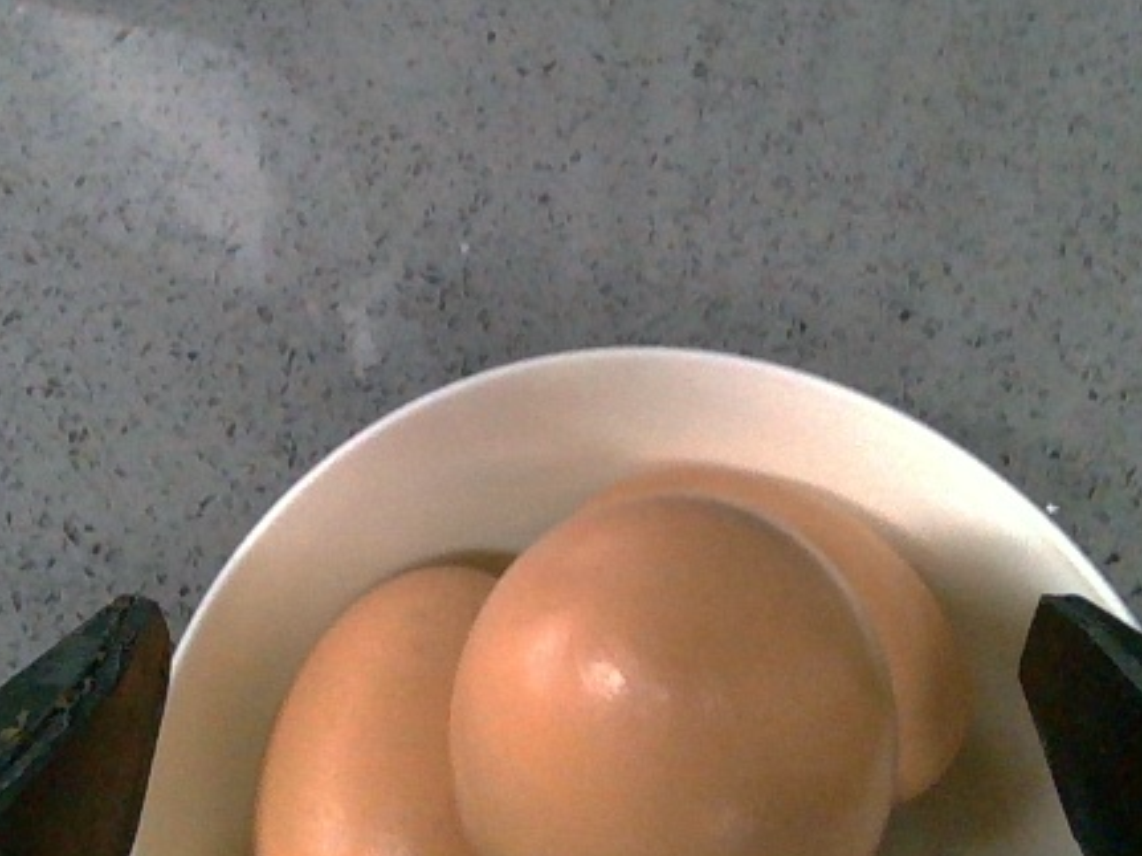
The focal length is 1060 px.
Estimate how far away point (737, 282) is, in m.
0.211
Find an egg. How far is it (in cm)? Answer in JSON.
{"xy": [674, 706], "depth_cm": 8.7}
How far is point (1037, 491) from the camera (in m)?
0.181
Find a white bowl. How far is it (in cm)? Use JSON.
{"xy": [531, 430], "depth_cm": 14.5}
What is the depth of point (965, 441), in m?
0.188
